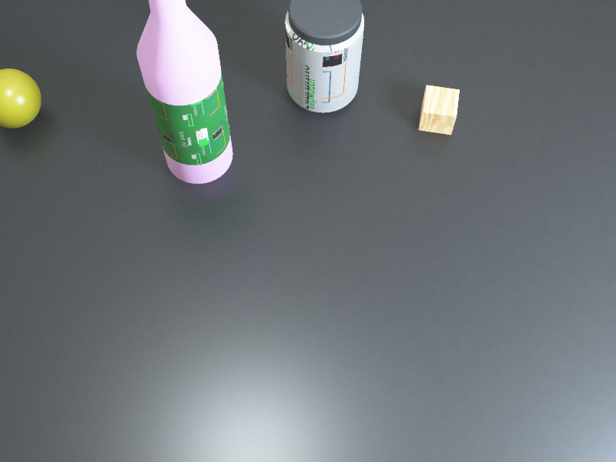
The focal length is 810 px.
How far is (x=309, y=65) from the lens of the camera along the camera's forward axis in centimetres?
87.3

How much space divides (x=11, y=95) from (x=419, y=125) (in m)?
0.458

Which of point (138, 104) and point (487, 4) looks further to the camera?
point (487, 4)

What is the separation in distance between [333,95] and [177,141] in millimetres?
195

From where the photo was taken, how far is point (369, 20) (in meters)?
1.016

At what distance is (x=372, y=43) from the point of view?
1000 mm

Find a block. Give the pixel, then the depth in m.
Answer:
[439, 109], 0.910 m

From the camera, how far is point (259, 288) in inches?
33.56

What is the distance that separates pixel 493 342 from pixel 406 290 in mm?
104

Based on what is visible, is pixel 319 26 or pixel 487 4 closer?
pixel 319 26

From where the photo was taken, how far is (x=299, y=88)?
92.2 cm

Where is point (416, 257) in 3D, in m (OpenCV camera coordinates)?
(0.116, 0.029, 0.870)

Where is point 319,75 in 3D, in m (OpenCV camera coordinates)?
(0.013, -0.170, 0.884)

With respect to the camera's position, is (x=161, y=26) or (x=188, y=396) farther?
(x=188, y=396)

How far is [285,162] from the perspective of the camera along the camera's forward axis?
0.922 metres

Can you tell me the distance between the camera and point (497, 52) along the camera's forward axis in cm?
99.5

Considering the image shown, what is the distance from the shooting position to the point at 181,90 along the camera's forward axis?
754 mm

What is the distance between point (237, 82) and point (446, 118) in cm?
25.3
